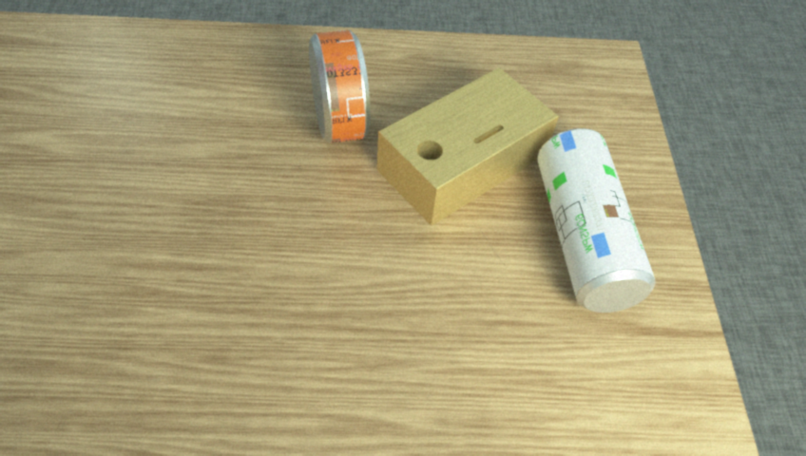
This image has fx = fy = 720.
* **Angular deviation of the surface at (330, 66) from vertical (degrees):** 66 degrees
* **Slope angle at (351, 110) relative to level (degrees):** 72 degrees
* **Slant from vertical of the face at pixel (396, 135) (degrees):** 90 degrees
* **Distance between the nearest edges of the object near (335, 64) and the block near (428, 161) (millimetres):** 13 mm
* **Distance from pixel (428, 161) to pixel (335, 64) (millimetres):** 99 mm
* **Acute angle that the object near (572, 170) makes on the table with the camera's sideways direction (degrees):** 84 degrees
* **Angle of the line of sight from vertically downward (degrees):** 36 degrees
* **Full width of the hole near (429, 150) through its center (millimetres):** 19 mm
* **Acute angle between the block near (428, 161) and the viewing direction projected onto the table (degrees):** 47 degrees
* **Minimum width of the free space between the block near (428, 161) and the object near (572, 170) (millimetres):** 8 mm
